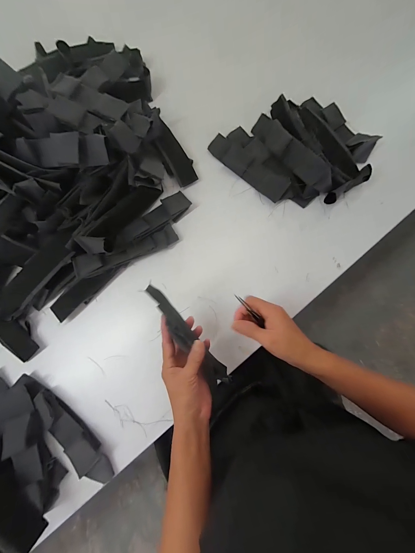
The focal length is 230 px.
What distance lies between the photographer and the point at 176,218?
1.579ft

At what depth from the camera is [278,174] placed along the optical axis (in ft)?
1.603

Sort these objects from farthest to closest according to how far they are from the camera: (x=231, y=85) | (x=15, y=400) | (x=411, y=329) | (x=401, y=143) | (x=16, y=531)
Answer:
(x=411, y=329)
(x=231, y=85)
(x=401, y=143)
(x=15, y=400)
(x=16, y=531)

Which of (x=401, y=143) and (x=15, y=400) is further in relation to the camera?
(x=401, y=143)

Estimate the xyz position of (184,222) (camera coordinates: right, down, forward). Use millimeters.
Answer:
(-49, -113, 485)

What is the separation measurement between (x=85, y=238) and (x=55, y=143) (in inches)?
6.17

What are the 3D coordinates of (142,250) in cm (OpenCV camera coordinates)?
(-12.6, -5.0, 44.6)

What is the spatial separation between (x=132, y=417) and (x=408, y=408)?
408 millimetres

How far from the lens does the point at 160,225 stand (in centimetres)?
45.8

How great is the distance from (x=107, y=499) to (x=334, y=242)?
1506mm

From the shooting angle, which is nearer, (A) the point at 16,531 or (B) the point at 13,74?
(A) the point at 16,531

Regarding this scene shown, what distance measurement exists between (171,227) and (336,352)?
1.050 meters

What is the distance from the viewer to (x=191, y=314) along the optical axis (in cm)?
44.5

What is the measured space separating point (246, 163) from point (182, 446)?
1.685ft

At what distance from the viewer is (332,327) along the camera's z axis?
3.657 feet

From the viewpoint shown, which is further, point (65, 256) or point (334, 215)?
point (334, 215)

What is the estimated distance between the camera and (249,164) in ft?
1.627

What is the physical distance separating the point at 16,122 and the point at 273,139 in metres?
0.494

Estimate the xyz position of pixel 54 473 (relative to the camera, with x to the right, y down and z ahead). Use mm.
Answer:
(-253, 326, 382)

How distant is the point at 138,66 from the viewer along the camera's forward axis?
55.1cm

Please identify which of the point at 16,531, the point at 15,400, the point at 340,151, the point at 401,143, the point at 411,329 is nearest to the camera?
the point at 16,531

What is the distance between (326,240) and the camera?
1.570ft

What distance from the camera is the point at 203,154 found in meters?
0.509
